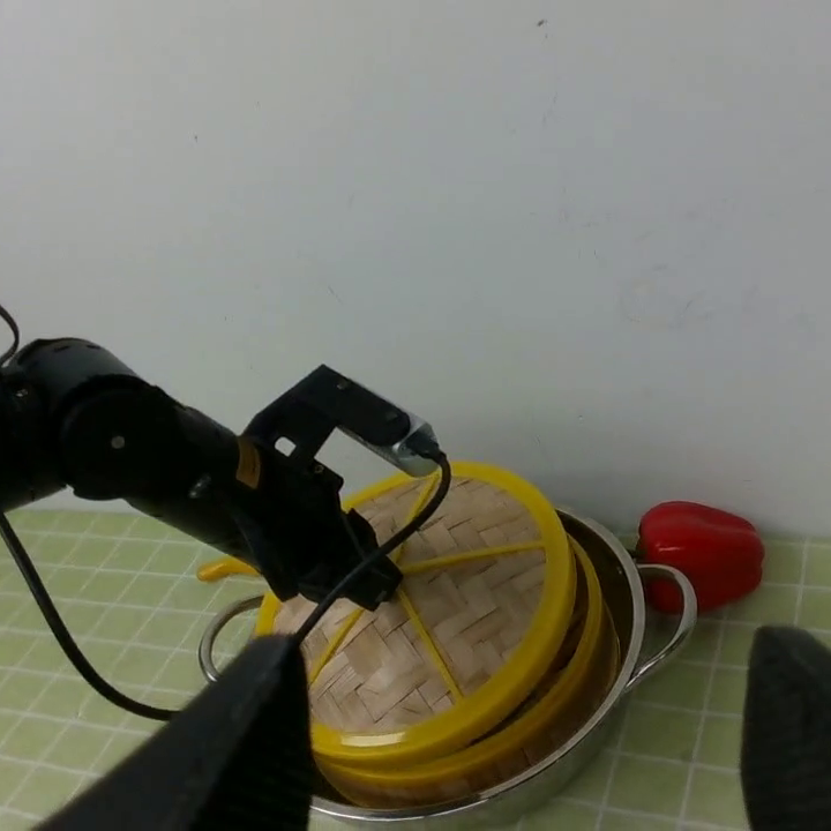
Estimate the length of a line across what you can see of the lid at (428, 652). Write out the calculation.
True span ≈ 21.0 cm
Endpoints: (337, 759), (552, 508)
Span in pixels = √((552 − 337)² + (759 − 508)²) = 330 px
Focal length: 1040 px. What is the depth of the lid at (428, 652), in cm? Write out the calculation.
Distance = focal length × true span ÷ span in pixels = 1040 × 21.0 ÷ 330 = 66.2 cm
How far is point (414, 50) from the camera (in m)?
0.622
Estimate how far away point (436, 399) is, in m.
0.815
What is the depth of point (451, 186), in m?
0.678
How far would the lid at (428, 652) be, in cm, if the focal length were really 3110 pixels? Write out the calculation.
Distance = focal length × true span ÷ span in pixels = 3110 × 21.0 ÷ 330 = 197.9 cm
